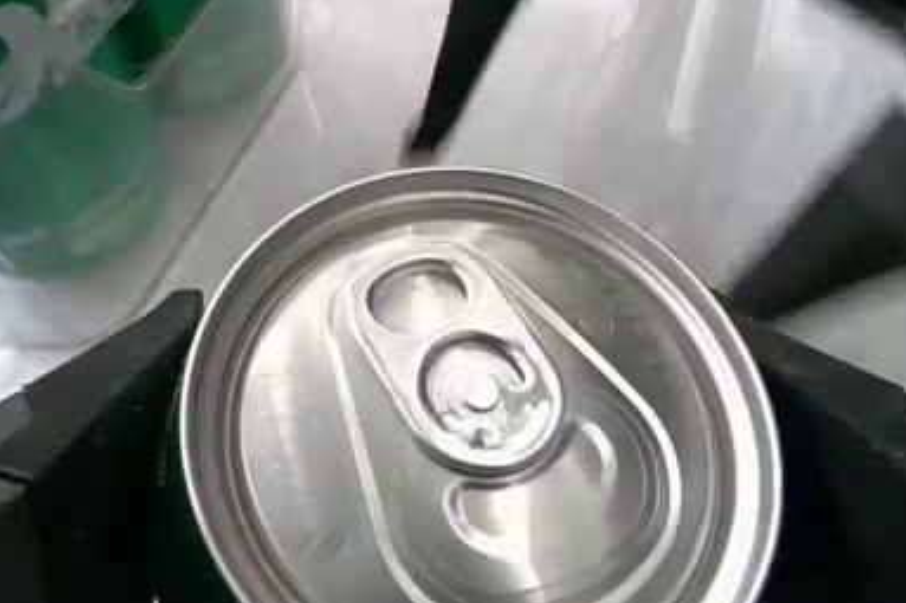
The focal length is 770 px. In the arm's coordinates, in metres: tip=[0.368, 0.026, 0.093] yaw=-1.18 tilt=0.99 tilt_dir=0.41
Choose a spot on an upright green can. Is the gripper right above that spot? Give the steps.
Upright green can: at (481, 396)
Where the gripper would land: (449, 333)
Gap right in the image ≈ 0.001 m
Gap up in the image ≈ -0.020 m
Image right, in the arm's axes = (cos(yaw), sin(yaw)) = (cos(-1.18), sin(-1.18)) = (0.381, -0.925)
Image up, in the arm's axes = (-sin(yaw), cos(yaw)) = (0.925, 0.381)
Move = gap right · image right + gap up · image up = 0.001 · (0.381, -0.925) + (-0.020) · (0.925, 0.381) = (-0.018, -0.009) m
Target = tip + move = (0.368, 0.026) + (-0.018, -0.009) = (0.350, 0.017) m
Distance to move = √((-0.018)² + (-0.009)²) = 0.02012 m
Lined up (within 0.02 m)? 0.02012 ≥ 0.02, so no
